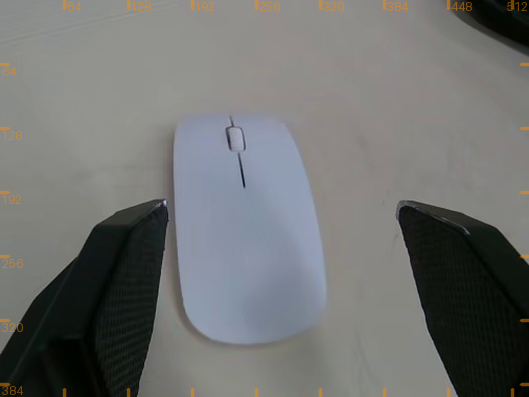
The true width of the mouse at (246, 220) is 5.7 cm.
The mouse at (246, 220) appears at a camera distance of 16.0 cm.
